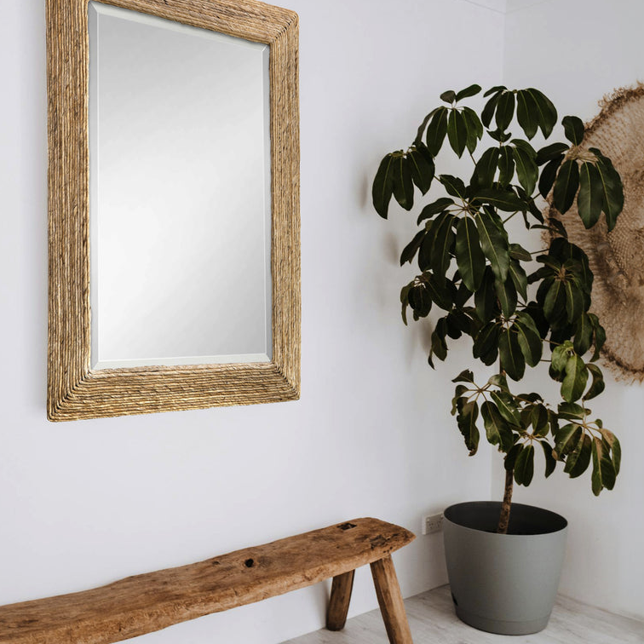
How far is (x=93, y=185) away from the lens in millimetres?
2056

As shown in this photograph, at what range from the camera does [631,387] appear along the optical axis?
9.24ft

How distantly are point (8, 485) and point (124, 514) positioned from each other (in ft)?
1.18

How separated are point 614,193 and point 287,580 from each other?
1.59 metres

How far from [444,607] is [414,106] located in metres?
1.93

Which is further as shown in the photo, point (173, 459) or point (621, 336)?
point (621, 336)

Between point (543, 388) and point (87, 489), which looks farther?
point (543, 388)

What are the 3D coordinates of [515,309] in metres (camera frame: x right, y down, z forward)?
(0.64, -0.04, 2.49)

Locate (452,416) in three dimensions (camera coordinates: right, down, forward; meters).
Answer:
(0.52, 0.38, 3.01)

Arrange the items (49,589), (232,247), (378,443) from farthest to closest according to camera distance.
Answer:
(378,443), (232,247), (49,589)

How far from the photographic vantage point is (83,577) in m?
2.06

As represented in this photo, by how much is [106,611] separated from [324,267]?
52.8 inches

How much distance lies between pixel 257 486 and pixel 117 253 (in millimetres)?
903

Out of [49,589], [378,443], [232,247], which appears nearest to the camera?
[49,589]

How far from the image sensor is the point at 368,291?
109 inches

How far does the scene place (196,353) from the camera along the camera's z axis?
7.44ft

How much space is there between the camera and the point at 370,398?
9.18 feet

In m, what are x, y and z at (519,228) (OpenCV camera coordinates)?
(0.82, -0.39, 3.16)

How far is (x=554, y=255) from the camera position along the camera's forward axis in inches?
103

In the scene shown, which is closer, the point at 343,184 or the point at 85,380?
the point at 85,380

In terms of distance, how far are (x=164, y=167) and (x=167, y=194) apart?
0.08 m

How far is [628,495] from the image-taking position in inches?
111

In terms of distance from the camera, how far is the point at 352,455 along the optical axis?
274cm
